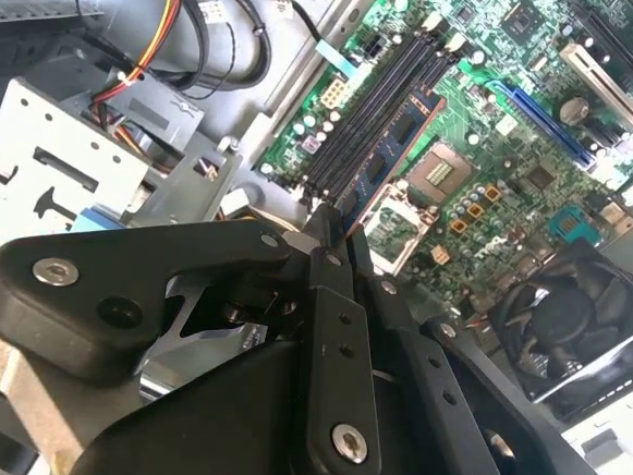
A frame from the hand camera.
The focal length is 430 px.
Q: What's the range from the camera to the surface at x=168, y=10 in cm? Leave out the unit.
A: 25.5
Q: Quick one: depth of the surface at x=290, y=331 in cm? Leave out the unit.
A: 10.4
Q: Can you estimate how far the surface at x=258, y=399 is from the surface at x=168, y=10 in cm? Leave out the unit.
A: 25.6
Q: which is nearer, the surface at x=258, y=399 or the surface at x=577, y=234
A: surface at x=258, y=399
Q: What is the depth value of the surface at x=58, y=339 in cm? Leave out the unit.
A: 6.4
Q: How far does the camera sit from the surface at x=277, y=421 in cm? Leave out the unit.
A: 6.9
